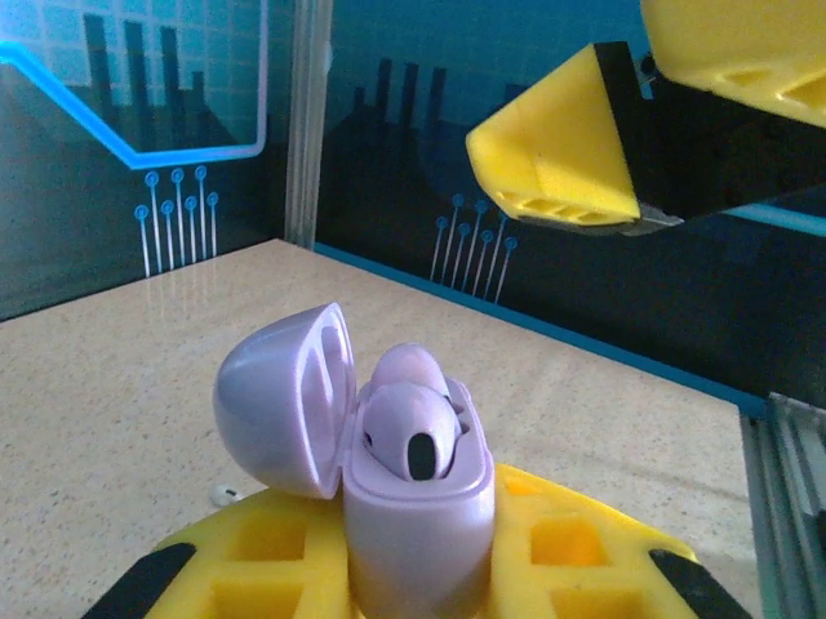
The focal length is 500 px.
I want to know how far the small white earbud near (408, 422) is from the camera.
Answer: 6.3 cm
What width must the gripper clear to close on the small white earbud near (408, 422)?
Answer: 1.2 cm
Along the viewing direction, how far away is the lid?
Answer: 5.9 cm
